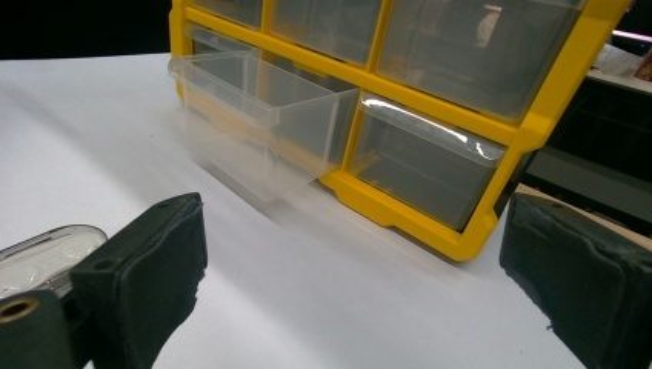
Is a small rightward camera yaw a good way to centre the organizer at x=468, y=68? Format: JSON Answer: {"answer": "yes"}
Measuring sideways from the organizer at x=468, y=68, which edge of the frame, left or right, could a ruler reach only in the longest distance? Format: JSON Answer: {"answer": "left"}
